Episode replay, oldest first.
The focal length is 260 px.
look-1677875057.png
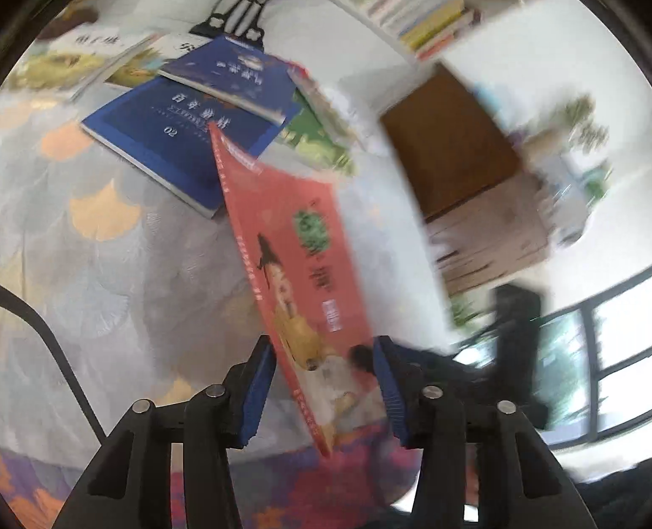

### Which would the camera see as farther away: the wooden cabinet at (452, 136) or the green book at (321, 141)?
The wooden cabinet.

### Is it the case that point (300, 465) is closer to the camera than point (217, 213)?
yes

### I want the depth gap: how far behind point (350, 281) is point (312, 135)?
By about 0.057 m.

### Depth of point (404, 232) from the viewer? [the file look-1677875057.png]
Approximately 0.379 m.

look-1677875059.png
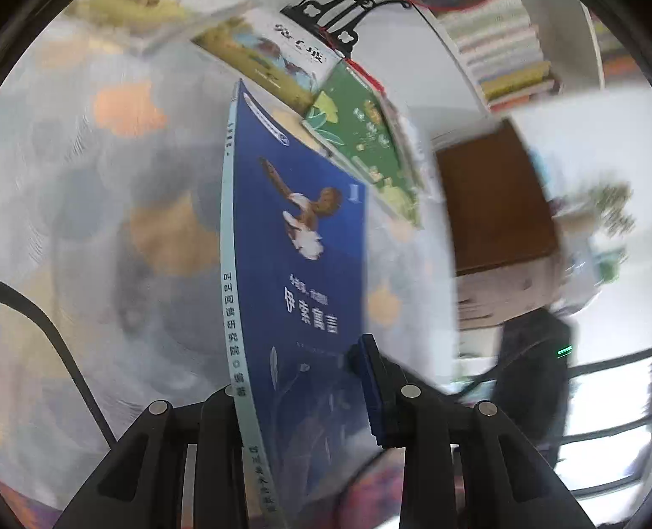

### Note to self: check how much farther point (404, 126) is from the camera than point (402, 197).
Around 0.086 m, I think.

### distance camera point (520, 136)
Roughly 0.434 m.

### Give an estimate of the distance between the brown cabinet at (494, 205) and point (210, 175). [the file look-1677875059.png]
Looks like 0.557 m.

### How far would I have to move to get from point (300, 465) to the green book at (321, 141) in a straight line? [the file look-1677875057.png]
Best guess: 0.339 m.

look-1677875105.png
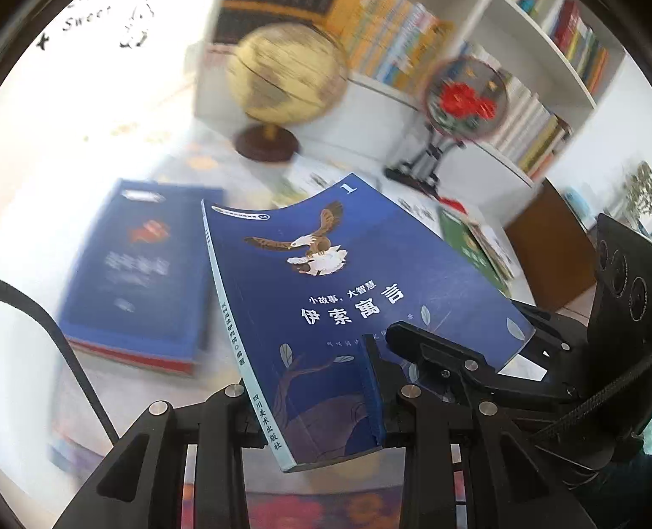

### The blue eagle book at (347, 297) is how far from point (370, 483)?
About 0.212 m, straight-line.

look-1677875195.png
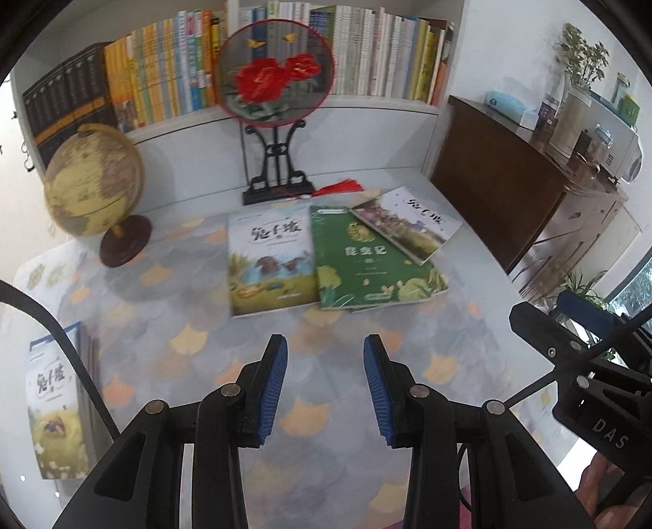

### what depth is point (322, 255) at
Roughly 0.406 m from the viewpoint.

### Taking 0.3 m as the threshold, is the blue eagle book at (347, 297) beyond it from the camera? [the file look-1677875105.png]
no

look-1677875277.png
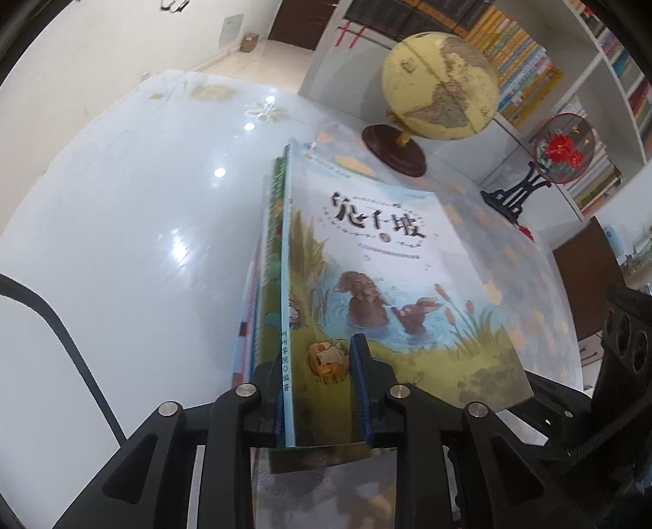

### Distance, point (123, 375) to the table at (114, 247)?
It's about 0.114 m.

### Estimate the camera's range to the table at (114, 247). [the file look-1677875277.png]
The depth is 0.175 m.

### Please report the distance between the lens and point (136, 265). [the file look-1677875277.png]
About 0.177 m from the camera.

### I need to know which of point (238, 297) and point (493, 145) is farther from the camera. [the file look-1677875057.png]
Point (493, 145) is the farther one.

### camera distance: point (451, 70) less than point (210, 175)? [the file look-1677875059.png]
no

